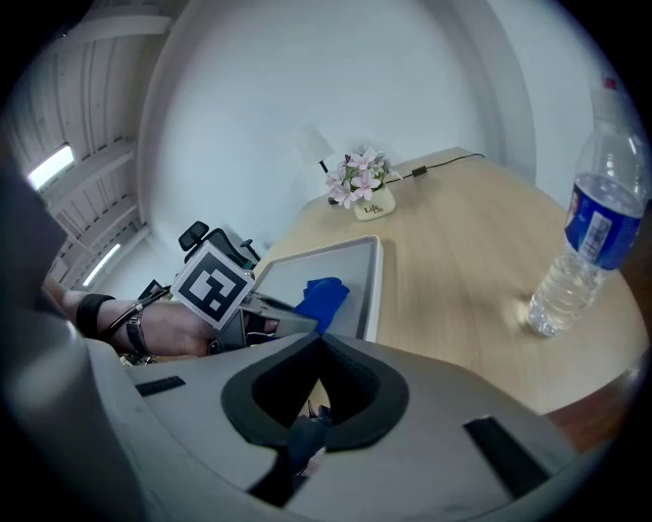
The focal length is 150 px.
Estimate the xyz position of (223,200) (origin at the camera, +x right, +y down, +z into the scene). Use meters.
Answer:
(-1.000, -0.590, 1.282)

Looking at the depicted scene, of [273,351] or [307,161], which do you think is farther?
[307,161]

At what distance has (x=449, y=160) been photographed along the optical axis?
0.473 m

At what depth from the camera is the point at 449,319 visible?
0.166 meters

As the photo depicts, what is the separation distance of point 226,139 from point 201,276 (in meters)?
1.382

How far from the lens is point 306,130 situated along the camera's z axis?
53.3 cm

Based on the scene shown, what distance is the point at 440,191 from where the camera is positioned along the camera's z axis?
37.0 centimetres

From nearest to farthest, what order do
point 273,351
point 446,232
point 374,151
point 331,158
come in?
point 273,351 → point 446,232 → point 374,151 → point 331,158

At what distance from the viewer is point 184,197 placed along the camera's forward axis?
4.719 ft

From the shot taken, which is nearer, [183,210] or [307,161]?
[307,161]

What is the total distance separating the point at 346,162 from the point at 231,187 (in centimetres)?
127.6

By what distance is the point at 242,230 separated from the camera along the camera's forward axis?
1482mm

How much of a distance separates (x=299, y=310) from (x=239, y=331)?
0.103 metres

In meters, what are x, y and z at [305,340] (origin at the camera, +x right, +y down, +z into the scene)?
(-0.013, 0.050, 0.090)

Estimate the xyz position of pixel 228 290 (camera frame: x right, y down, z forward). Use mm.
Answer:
(-98, 30, 138)

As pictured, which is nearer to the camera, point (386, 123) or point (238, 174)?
point (386, 123)

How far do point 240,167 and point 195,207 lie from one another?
105.0 centimetres

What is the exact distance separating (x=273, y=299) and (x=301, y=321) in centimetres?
7.2

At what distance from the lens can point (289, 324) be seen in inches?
7.56

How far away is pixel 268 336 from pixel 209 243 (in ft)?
0.437

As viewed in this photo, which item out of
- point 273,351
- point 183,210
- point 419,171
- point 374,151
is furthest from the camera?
point 183,210

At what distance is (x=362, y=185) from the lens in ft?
1.112

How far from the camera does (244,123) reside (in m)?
0.769
